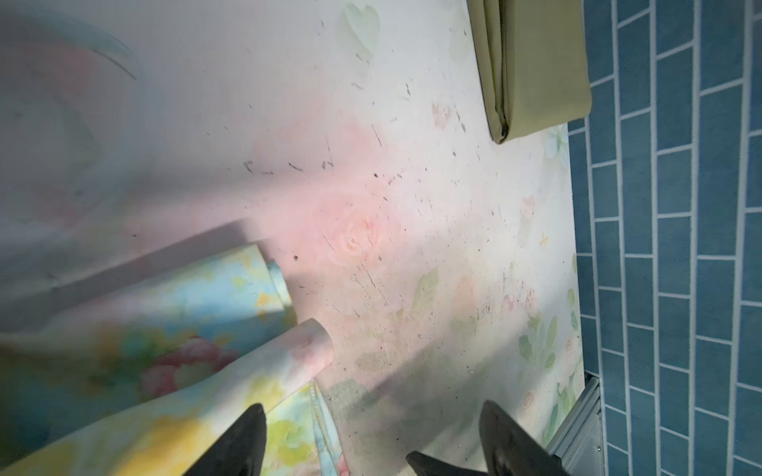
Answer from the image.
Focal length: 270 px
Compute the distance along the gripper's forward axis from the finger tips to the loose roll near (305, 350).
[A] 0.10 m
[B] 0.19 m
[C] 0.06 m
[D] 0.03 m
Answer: [C]
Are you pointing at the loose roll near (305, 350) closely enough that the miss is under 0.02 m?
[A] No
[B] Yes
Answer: [A]
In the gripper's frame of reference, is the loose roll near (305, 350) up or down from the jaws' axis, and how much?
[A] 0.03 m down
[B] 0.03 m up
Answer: [A]
